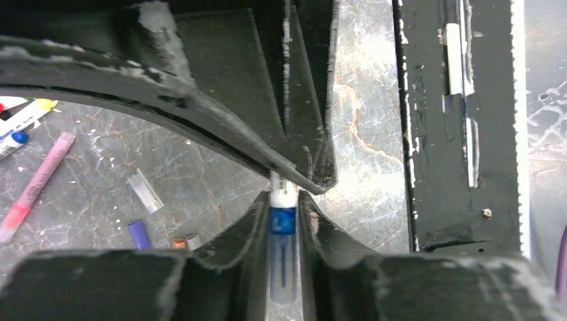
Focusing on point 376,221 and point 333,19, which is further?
point 376,221

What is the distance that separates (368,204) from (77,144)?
29.0cm

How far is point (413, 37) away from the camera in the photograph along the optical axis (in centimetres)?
28.5

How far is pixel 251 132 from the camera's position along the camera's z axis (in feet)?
0.296

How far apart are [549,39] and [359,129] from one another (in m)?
0.214

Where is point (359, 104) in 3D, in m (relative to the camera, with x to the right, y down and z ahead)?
(0.071, -0.056, 0.287)

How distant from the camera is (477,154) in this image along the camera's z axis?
0.295 m

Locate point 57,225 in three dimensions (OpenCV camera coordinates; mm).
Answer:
(-224, 62, 277)

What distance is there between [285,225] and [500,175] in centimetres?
28.9

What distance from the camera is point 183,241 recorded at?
28.2 centimetres

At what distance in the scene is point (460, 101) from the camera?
11.52 inches

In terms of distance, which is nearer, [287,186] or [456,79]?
[287,186]

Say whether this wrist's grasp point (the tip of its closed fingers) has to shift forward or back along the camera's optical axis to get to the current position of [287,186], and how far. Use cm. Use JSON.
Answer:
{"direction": "back", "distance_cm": 3.3}

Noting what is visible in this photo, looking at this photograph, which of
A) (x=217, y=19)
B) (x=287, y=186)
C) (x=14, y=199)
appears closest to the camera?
(x=217, y=19)

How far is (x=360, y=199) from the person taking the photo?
11.64 inches

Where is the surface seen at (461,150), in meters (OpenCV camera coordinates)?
(0.179, -0.011, 0.297)

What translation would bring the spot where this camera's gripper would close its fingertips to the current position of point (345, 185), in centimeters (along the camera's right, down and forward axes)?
(6.0, 0.6, 14.4)

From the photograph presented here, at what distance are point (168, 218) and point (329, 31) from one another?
24.8cm

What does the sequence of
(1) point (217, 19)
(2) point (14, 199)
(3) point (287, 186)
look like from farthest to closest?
(2) point (14, 199)
(3) point (287, 186)
(1) point (217, 19)

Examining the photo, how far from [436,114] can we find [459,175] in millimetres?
68

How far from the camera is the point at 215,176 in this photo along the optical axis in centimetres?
28.4

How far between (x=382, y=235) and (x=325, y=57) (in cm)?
24.3

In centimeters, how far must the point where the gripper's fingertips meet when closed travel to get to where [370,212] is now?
17.5

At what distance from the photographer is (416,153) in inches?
11.61

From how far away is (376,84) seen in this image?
0.286 meters

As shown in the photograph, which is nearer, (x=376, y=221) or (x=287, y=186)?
(x=287, y=186)

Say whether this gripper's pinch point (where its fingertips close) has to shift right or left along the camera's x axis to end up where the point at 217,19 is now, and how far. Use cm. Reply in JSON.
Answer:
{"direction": "left", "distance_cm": 1.8}
